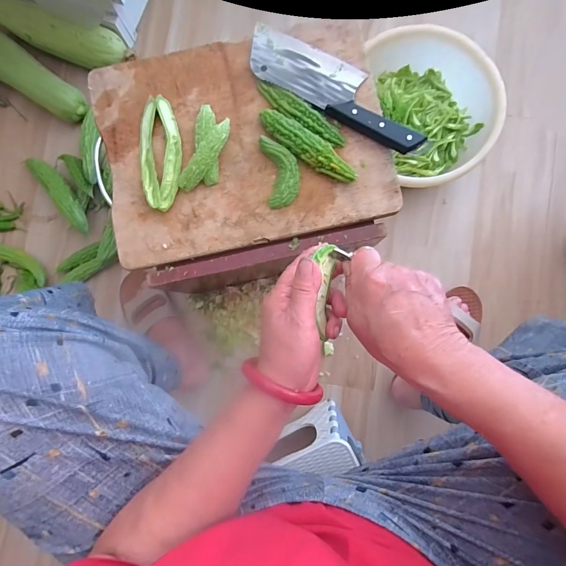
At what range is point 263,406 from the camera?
0.291 meters

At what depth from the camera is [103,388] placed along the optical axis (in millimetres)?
323

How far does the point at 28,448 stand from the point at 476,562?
0.393 meters

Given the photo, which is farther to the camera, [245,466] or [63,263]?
[63,263]

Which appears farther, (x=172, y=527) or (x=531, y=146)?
(x=531, y=146)

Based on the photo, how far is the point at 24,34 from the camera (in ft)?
2.257

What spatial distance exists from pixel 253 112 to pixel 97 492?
47.4cm

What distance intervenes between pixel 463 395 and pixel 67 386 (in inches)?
12.40

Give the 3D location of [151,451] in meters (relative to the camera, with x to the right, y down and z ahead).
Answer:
(-0.125, 0.160, 0.330)

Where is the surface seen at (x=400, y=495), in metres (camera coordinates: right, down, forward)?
(0.121, 0.218, 0.358)

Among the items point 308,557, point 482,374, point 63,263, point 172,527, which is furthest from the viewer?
point 63,263

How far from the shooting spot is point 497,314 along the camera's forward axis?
68.1cm

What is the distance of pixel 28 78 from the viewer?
26.16 inches

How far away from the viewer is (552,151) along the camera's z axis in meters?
0.706

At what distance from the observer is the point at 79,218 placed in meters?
0.667

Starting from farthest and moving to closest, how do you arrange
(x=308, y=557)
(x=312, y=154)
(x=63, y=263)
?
(x=63, y=263), (x=312, y=154), (x=308, y=557)

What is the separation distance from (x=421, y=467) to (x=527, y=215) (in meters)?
0.588

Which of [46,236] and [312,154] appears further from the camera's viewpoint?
[46,236]

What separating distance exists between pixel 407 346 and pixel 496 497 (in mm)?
188

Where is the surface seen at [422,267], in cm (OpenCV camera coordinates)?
(28.0, -3.1, 69.8)

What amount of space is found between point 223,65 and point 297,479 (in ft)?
1.786

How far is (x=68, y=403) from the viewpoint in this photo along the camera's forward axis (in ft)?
0.951

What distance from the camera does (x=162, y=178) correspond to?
47.3 cm
